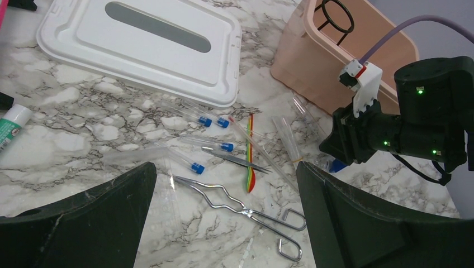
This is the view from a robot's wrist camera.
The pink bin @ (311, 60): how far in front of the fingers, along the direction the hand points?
0.279m.
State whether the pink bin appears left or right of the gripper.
Right.
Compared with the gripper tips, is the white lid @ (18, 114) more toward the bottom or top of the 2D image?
Top.
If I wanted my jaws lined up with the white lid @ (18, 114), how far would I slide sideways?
0.239m to the left.
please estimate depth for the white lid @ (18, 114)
0.268m.
